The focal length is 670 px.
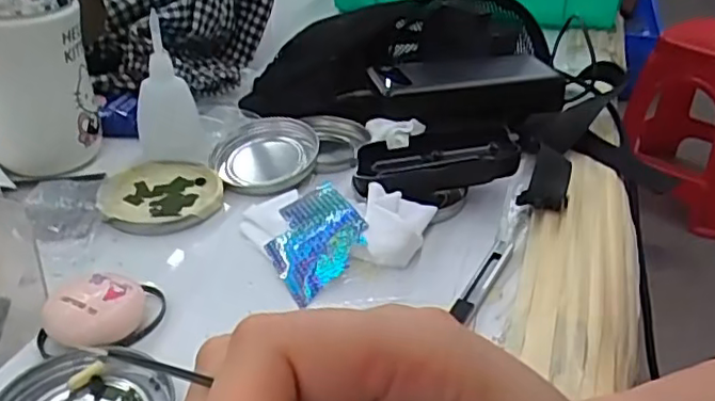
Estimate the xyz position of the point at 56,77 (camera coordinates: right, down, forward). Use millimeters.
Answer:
(-203, -83, 452)

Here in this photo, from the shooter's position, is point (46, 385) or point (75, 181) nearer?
point (46, 385)

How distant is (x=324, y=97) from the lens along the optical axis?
581 millimetres

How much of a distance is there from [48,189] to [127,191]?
5.0 cm

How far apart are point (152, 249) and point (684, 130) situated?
6.629ft

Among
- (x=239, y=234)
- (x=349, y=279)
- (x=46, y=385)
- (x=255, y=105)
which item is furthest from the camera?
(x=255, y=105)

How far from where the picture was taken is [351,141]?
21.58 inches

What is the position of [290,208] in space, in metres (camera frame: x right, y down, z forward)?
(-0.043, 0.005, 0.431)

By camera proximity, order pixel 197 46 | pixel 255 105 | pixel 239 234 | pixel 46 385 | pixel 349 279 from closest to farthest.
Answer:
pixel 46 385
pixel 349 279
pixel 239 234
pixel 255 105
pixel 197 46

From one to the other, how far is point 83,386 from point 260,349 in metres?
0.22

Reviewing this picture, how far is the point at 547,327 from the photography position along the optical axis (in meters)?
0.35

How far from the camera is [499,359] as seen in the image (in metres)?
0.16

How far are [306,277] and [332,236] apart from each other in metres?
0.03

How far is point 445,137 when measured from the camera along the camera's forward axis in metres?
0.48

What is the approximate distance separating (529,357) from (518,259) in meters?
0.08

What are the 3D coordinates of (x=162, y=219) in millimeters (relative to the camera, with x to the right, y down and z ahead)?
(-125, 12, 431)

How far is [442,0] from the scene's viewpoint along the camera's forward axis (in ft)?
2.01

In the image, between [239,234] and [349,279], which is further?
[239,234]

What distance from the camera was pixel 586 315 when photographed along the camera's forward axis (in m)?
0.36

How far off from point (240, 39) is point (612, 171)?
0.36 metres

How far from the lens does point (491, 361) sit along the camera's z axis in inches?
6.12

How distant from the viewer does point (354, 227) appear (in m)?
0.40

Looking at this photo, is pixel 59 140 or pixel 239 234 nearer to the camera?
pixel 239 234
